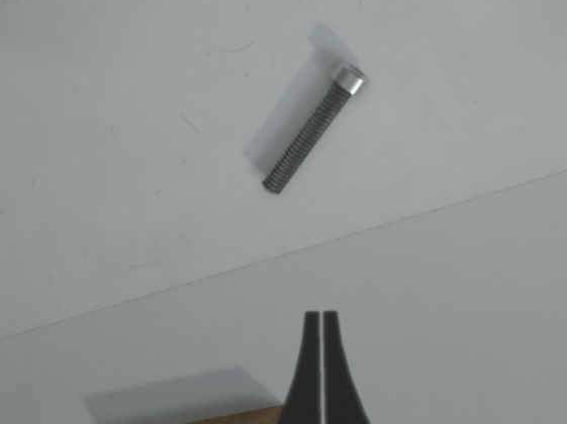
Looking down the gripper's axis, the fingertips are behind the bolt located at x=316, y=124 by 12.5 centimeters.
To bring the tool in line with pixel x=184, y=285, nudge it left.
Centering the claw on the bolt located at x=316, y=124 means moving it 0.1 centimeters left and 0.9 centimeters up.
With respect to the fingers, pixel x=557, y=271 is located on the right.
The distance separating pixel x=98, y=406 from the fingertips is 23.7 centimeters.
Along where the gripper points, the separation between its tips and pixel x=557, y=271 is 13.4 centimeters.
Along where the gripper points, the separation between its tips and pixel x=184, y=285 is 13.5 centimeters.
